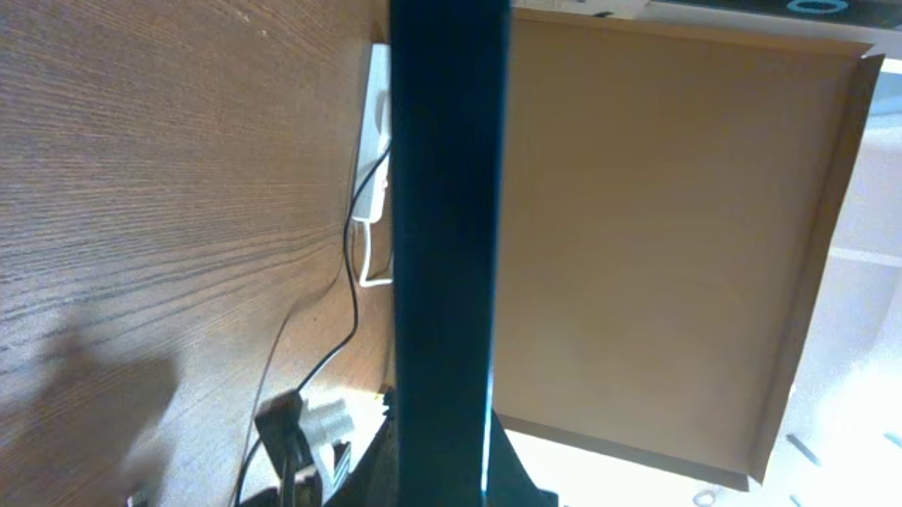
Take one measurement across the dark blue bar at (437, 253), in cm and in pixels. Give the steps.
Physical span ≈ 1.2 cm
Edges: (395, 253), (495, 253)
Span in the image = 495 - 395 = 100 px
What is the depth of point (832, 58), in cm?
80.5
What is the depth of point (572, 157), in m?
0.89
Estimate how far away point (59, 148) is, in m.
0.17
